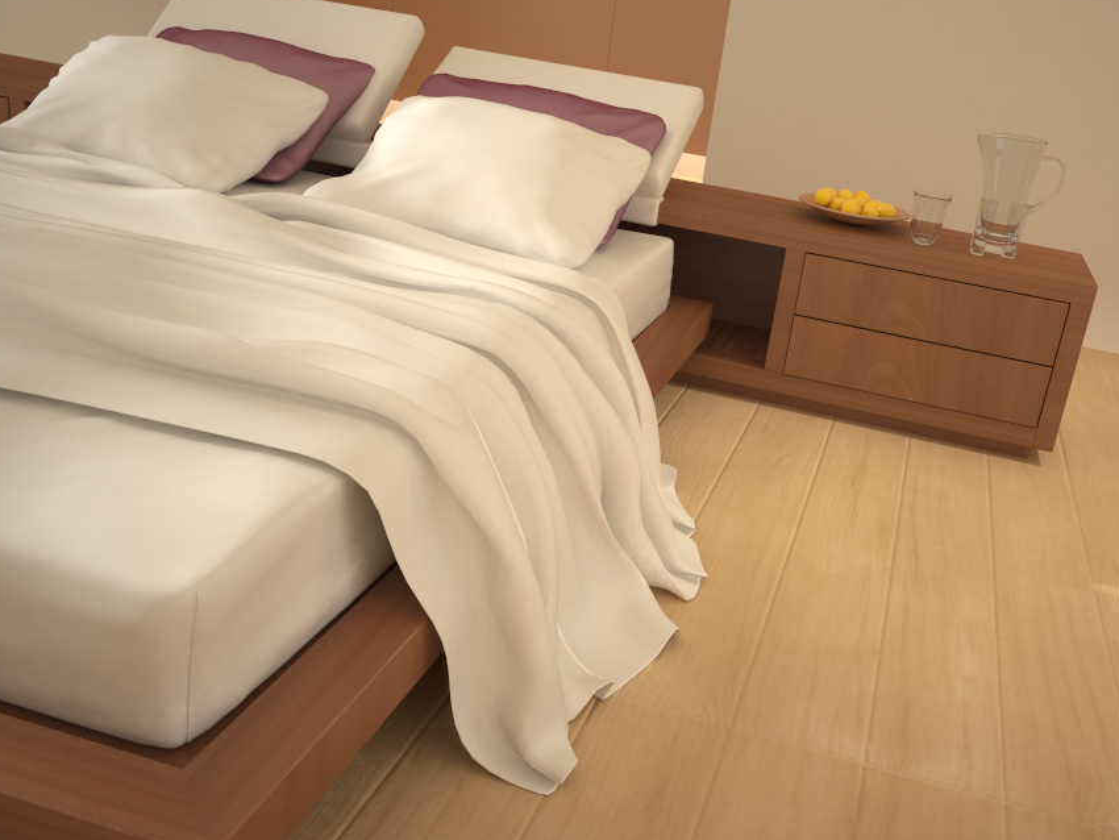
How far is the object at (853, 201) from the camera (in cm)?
350.9
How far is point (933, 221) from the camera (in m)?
3.29
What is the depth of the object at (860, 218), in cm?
352.0
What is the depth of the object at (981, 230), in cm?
330.9
